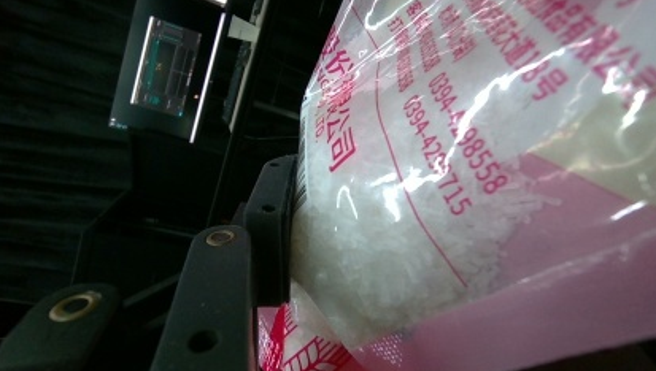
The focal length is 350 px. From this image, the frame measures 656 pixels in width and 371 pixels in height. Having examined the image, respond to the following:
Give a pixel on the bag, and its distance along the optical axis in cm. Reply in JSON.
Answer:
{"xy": [470, 192], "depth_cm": 6.1}

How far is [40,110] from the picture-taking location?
1.78 meters

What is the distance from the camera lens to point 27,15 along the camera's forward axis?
66.00 inches

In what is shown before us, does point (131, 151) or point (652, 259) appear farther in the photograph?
point (131, 151)

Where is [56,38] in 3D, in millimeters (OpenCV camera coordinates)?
(-1362, -737, 1725)

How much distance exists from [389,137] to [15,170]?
241.0 centimetres

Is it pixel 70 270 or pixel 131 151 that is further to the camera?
pixel 70 270

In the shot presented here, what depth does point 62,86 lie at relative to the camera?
1.78 metres

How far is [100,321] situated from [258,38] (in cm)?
123.4

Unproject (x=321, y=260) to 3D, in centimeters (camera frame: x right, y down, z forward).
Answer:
(-0.1, 1.7, 8.0)

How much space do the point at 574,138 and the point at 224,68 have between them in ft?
5.67

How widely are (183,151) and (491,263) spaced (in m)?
1.75

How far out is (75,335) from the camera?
0.05m

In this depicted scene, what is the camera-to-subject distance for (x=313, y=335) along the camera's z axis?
86mm

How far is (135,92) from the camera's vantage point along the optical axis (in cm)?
155.2

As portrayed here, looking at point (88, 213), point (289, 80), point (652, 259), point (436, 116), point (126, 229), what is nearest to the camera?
point (652, 259)

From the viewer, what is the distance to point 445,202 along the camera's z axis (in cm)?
6.4

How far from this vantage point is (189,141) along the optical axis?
1642mm
